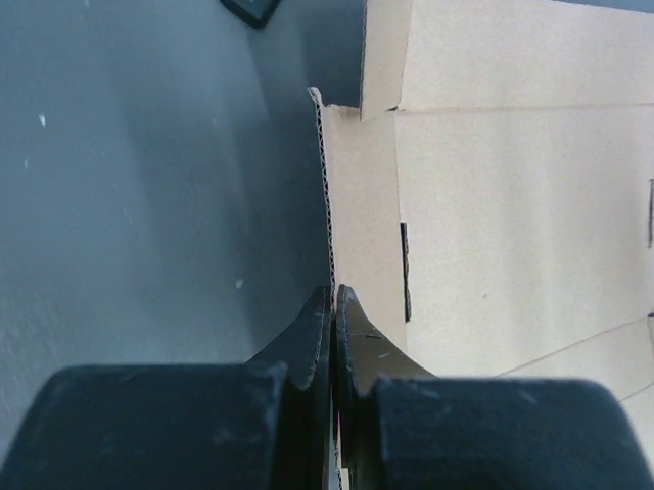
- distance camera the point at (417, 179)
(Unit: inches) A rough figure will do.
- 9 inches
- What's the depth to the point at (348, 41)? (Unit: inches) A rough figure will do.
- 8 inches
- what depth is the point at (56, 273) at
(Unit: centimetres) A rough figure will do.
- 16 centimetres
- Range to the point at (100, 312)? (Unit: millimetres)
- 173 millimetres
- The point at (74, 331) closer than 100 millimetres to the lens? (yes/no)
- no
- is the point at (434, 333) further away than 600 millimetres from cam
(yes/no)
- no
